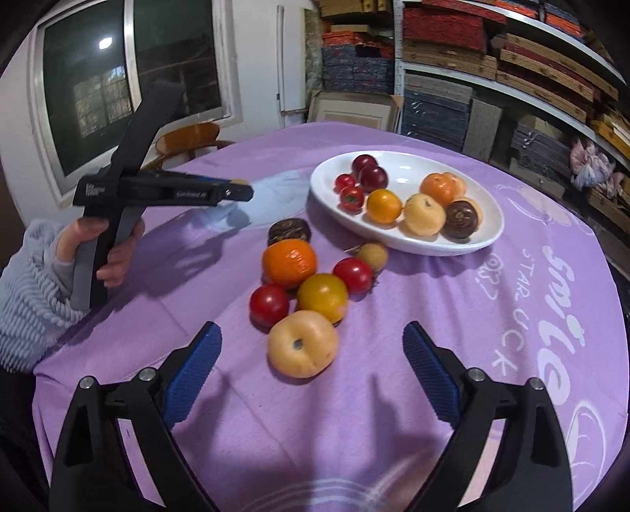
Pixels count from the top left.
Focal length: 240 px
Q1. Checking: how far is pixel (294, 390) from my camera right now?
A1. 14 centimetres

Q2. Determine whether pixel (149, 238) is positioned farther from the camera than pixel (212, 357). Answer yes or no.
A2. yes

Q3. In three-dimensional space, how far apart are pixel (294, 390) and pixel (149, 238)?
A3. 28 centimetres

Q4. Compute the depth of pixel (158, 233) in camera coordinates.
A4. 29 centimetres

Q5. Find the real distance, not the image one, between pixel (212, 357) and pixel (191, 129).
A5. 111 centimetres

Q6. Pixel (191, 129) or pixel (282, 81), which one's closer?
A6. pixel (191, 129)

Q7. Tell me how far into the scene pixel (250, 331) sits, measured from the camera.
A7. 18 centimetres

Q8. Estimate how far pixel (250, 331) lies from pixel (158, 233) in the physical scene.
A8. 22 centimetres

